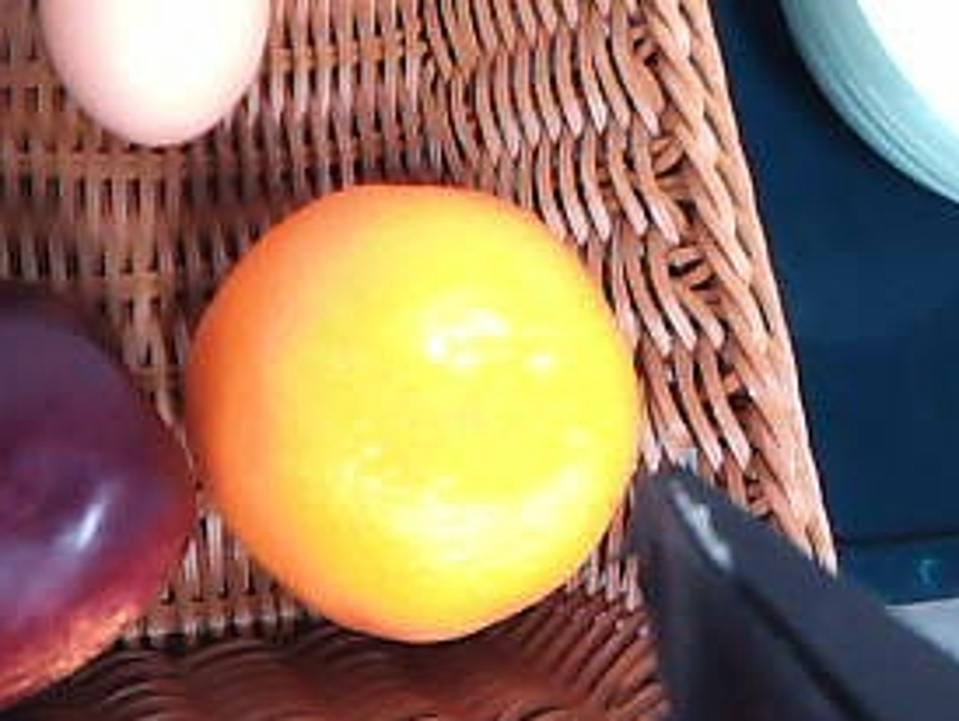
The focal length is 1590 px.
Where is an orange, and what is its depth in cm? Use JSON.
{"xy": [407, 365], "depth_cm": 25.5}
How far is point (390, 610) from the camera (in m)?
0.258
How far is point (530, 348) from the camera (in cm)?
26.0
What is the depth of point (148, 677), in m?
0.281
